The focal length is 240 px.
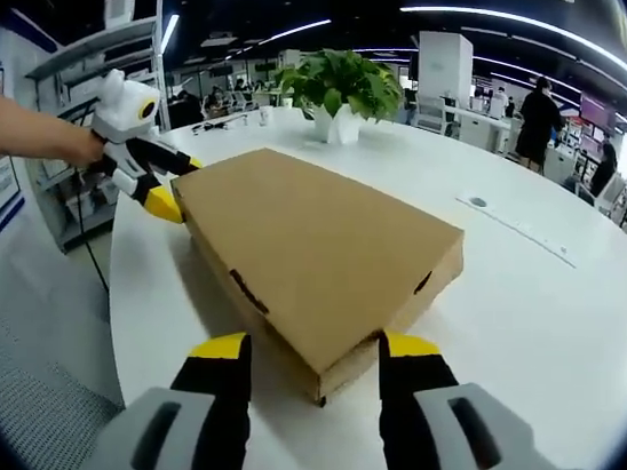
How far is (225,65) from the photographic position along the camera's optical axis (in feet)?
17.09

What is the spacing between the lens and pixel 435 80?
404.4cm

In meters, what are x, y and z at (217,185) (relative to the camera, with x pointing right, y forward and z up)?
(-0.098, 0.231, 0.051)

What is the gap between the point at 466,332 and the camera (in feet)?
0.61

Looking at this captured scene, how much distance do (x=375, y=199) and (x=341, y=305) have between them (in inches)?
4.46

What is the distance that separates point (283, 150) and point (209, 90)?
6.63 meters

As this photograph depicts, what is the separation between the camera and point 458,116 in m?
2.66

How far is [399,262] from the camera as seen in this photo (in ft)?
0.45

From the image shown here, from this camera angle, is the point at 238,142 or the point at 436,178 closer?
the point at 436,178

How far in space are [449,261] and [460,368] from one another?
0.10 metres

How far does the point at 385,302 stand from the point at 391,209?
91 mm

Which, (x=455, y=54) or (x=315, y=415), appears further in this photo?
(x=455, y=54)

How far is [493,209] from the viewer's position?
1.224 feet

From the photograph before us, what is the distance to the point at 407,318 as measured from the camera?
125 mm

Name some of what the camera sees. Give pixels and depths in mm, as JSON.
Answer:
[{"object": "small round disc", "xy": [474, 201], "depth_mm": 397}, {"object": "potted green plant", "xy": [340, 92], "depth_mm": 549}]

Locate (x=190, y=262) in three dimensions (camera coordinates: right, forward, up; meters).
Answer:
(-0.157, 0.278, -0.036)

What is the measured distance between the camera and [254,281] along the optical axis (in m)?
0.13

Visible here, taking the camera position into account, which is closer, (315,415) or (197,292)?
(315,415)
